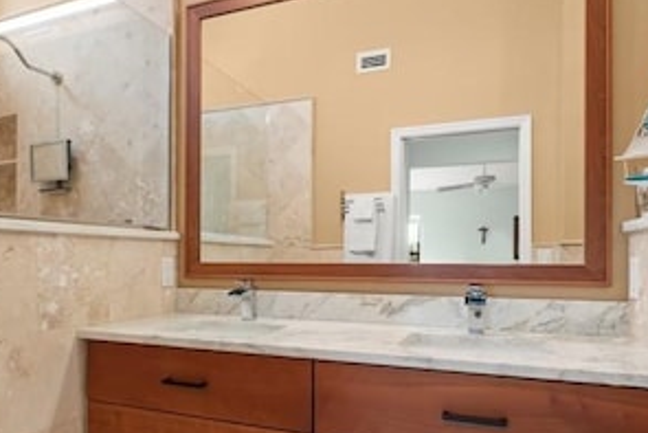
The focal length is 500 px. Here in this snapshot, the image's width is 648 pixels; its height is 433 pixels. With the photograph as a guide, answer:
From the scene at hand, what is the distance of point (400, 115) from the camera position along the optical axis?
1741 mm

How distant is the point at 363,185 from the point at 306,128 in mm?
312

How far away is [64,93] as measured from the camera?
2145mm

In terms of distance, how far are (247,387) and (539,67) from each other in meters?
1.27

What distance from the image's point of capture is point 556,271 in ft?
5.09

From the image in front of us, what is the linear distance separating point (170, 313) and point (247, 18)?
1189 millimetres

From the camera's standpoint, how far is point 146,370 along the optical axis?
4.63 ft

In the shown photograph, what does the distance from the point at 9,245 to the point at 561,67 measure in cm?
165

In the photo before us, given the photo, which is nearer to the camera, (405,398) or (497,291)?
(405,398)

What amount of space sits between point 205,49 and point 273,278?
0.97 metres

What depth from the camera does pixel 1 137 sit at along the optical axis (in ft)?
6.13

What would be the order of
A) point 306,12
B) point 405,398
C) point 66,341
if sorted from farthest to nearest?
point 306,12 > point 66,341 > point 405,398

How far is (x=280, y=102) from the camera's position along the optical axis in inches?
75.8

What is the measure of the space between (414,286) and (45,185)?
144 cm

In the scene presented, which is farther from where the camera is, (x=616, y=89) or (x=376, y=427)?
(x=616, y=89)

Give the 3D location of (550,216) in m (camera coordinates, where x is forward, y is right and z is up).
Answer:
(1.58, 0.66, -0.01)

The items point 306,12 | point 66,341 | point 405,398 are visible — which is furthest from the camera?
point 306,12

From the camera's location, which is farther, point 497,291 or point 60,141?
point 60,141

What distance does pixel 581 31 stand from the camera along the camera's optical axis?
1584mm

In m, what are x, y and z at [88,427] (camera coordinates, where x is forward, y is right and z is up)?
(1.48, -0.74, -0.66)

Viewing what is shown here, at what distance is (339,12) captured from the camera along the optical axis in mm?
1849

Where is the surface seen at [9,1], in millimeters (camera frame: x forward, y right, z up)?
(2325, -1499, 1008)

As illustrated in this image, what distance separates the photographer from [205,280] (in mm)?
1972
